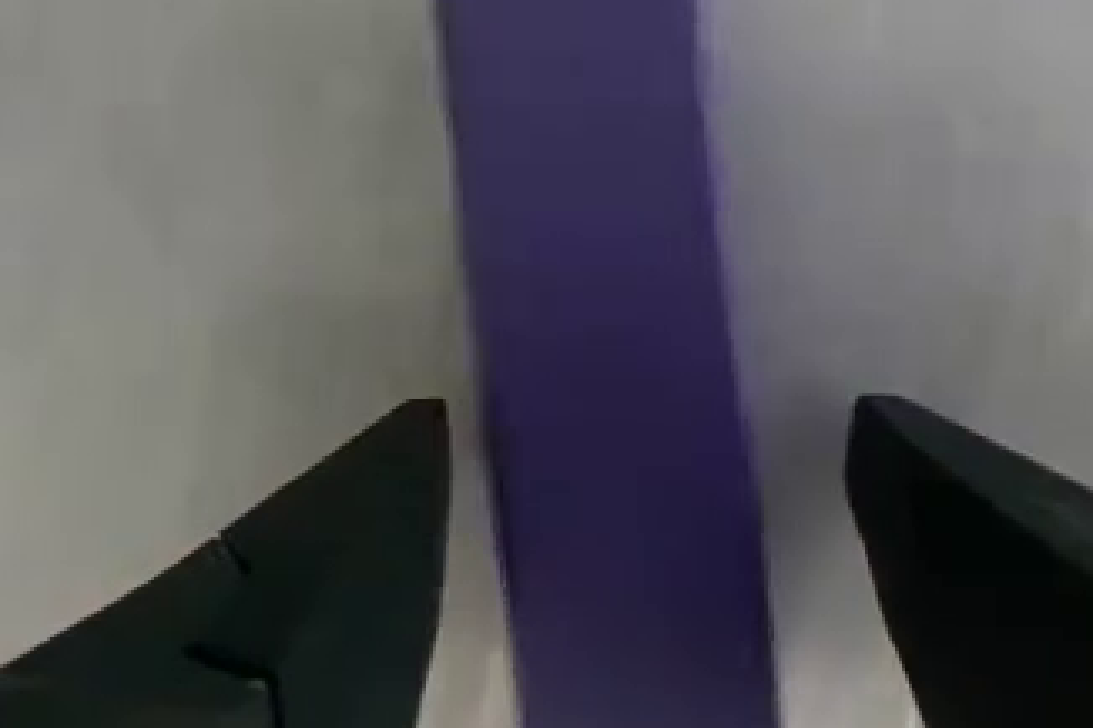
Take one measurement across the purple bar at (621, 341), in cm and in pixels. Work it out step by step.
Physical size ≈ 2.2 cm
Opposite edges: (476, 359), (729, 328)
Size in pixels = √((729 - 476)² + (359 - 328)²) = 255 px
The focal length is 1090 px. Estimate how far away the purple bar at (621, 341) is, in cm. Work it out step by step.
Depth = focal length · physical size / size in pixels = 1090 · 2.2 / 255 = 9.4 cm
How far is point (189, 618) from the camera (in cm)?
6.3
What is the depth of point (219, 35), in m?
0.112
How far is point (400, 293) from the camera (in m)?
0.112
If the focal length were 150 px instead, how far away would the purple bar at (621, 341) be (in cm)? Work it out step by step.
Depth = focal length · physical size / size in pixels = 150 · 2.2 / 255 = 1.3 cm
